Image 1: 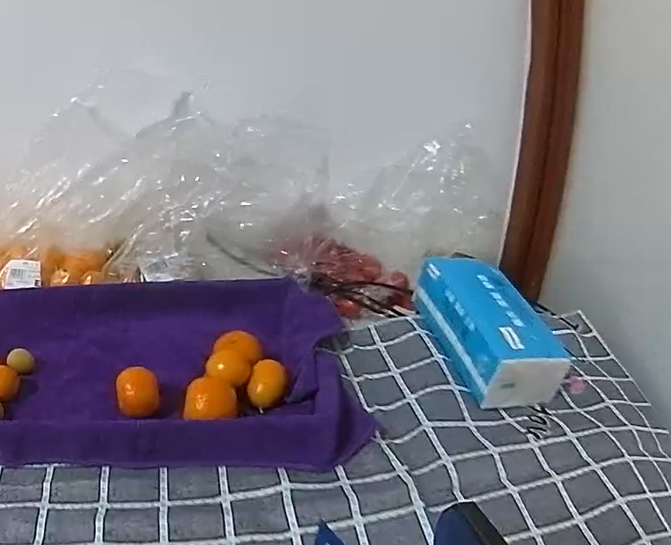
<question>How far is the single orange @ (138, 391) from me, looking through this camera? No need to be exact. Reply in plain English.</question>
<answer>I'd estimate 0.38 metres.</answer>
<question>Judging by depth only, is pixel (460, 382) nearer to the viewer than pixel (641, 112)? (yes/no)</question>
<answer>yes</answer>
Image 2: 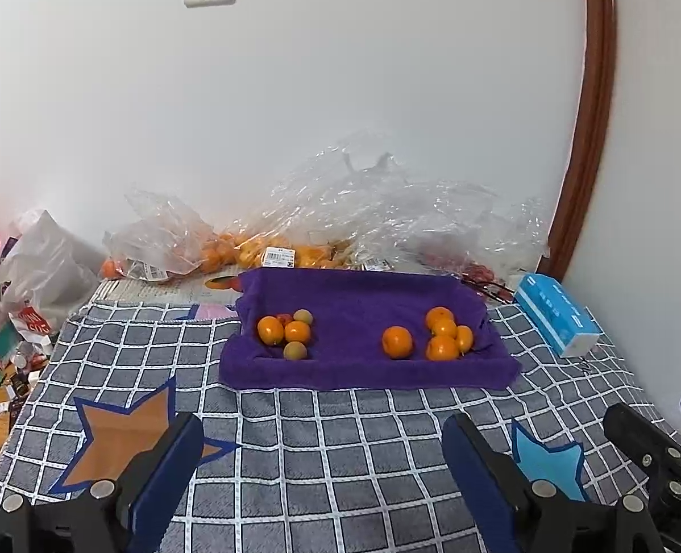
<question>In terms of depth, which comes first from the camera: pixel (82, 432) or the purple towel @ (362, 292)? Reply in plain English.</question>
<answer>The nearer one is pixel (82, 432).</answer>
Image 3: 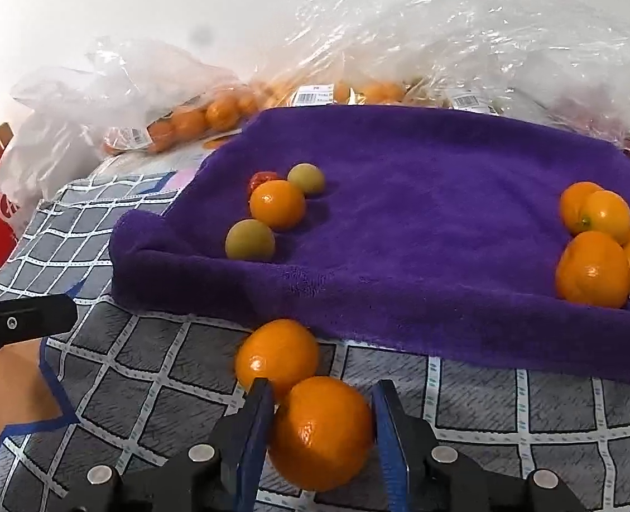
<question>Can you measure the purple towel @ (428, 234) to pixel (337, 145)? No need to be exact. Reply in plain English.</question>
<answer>Straight line: 0.13 metres.</answer>
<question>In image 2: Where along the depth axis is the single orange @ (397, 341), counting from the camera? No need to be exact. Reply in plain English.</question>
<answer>0.42 metres, roughly.</answer>
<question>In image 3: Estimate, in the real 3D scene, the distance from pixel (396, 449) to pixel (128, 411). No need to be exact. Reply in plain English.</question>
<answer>~0.13 metres</answer>
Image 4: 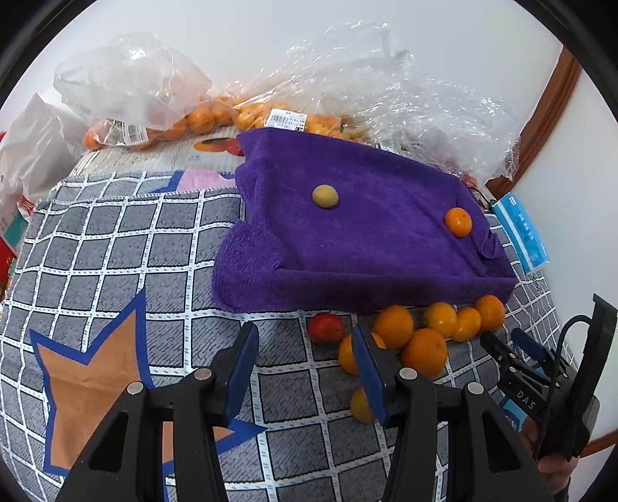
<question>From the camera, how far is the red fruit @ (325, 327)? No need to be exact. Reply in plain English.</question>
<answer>It's 0.15 metres away.</answer>
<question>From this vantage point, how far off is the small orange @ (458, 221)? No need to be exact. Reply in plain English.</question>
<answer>Estimated at 0.26 metres.</answer>
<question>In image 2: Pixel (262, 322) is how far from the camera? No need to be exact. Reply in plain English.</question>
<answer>0.41 metres or so.</answer>
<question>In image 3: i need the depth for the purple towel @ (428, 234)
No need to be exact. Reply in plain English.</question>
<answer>Estimated at 0.20 metres.</answer>
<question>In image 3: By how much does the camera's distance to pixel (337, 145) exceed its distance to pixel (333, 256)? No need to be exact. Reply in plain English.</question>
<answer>Looks like 0.09 metres.</answer>
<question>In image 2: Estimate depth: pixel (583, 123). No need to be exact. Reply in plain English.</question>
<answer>The depth is 0.60 metres.</answer>
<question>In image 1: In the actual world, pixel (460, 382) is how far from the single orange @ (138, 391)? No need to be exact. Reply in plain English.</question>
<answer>Roughly 0.27 metres.</answer>
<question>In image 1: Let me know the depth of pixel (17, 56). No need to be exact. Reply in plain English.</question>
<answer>Roughly 0.52 metres from the viewpoint.</answer>
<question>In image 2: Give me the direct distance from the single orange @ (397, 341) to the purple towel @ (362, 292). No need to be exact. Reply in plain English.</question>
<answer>roughly 0.15 metres</answer>
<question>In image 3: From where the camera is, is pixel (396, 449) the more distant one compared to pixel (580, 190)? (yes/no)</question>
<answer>no</answer>
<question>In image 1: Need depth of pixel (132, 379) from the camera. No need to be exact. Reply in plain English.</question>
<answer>Roughly 0.38 metres.</answer>
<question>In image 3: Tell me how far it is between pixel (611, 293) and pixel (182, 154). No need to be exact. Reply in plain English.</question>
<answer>roughly 0.39 metres</answer>
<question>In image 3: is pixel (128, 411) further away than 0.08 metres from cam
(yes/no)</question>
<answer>yes</answer>
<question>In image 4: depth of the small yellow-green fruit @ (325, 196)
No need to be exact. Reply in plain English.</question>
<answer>It's 0.22 metres away.</answer>
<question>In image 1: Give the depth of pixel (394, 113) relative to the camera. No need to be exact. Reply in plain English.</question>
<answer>0.67 metres from the camera.</answer>
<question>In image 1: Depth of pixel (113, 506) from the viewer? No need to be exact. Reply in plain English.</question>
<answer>It's about 0.32 metres away.</answer>
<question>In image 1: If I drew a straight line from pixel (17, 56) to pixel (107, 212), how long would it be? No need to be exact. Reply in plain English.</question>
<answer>Close to 0.23 metres.</answer>
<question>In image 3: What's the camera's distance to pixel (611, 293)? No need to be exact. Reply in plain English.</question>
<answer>About 0.11 metres.</answer>
